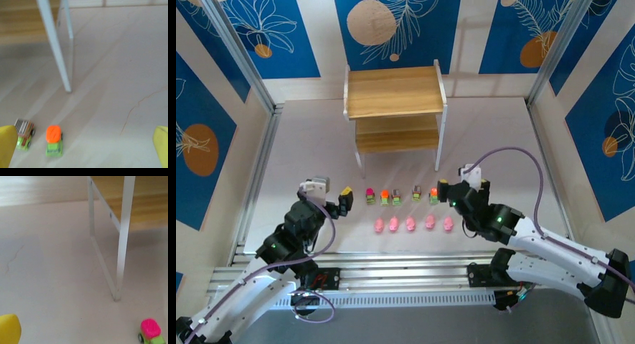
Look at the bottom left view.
I want to know how far the white shelf leg @ [125, 216] is from the camera. -> It's roughly 0.211 m from the lens.
Which is at less depth: the pink-topped truck @ [152, 339] or the surface at [12, 188]? -> The pink-topped truck @ [152, 339], by the look of it.
Which of the surface at [146, 294] or the surface at [0, 272] is the shorter distance from the camera? -> The surface at [146, 294] sits closer.
Find out if the surface at [66, 205] is farther than 0.4 m from the camera -> Yep
Between the white shelf leg @ [125, 216] and the pink-topped truck @ [152, 339], how far is it? -> It's about 0.176 m.
Please compare the surface at [95, 309] and the surface at [53, 233] and say which is nearer to the camera. -> Pretty sure it's the surface at [95, 309].
Estimate depth: the surface at [19, 276]. -> Maybe 0.384 m.
